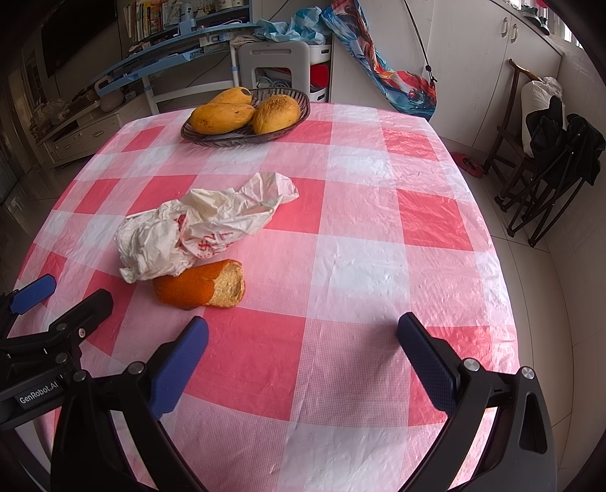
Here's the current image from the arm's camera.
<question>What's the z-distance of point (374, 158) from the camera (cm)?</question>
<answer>About 19.4 centimetres.</answer>
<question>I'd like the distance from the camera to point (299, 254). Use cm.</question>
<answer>About 13.8 centimetres.</answer>
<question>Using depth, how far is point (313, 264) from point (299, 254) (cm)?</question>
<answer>About 1.1 centimetres.</answer>
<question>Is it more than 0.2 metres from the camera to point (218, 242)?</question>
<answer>No.</answer>
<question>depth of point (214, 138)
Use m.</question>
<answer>About 0.212 metres.</answer>
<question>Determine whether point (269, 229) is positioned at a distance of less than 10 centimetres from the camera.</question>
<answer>No.</answer>
